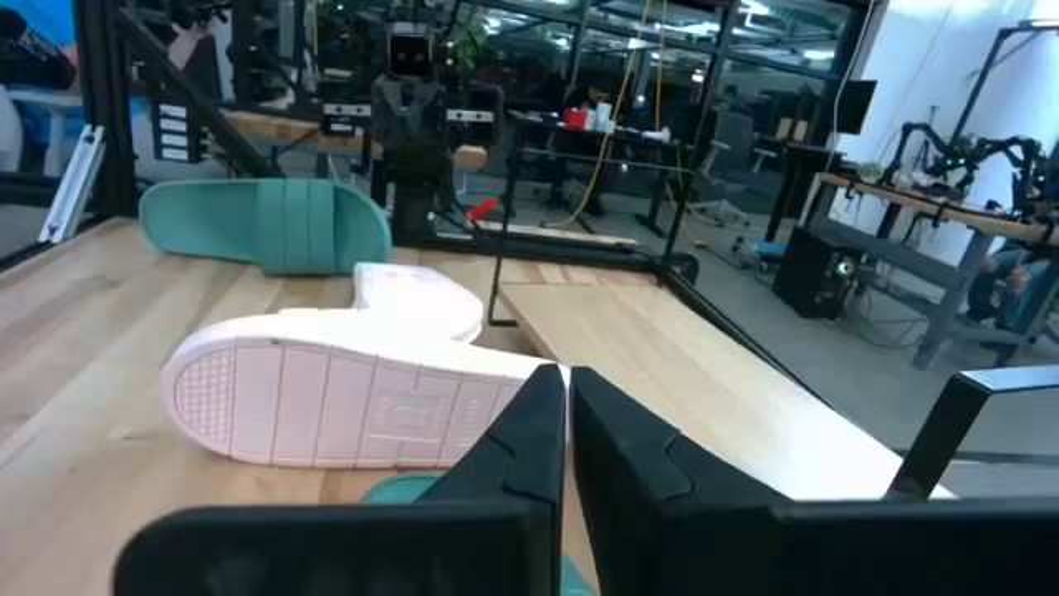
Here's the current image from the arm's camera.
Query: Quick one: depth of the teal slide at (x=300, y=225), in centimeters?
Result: ~56.3 cm
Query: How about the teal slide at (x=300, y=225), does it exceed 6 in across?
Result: no
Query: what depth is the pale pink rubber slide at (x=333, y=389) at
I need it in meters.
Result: ~0.301 m
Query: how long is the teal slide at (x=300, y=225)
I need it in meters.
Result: ~0.257 m
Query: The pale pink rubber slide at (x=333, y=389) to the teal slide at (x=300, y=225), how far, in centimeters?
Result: ~31.9 cm
